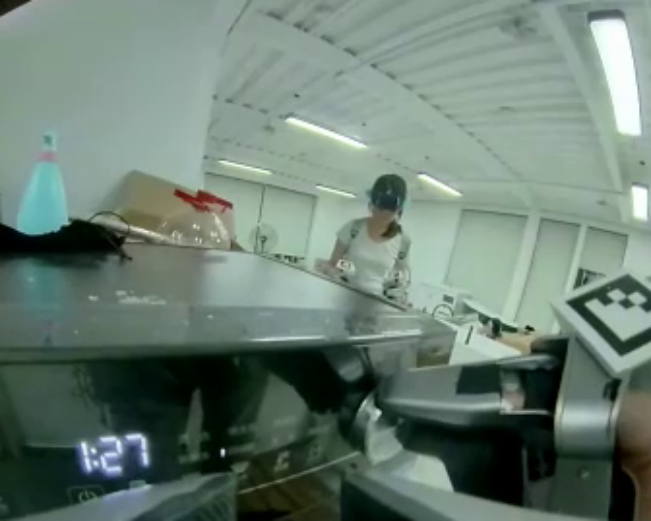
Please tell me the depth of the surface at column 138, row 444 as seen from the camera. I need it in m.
Roughly 0.10 metres.
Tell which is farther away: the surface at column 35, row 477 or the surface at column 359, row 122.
The surface at column 359, row 122 is the more distant one.
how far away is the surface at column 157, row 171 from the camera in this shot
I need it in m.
It's roughly 1.36 metres from the lens.
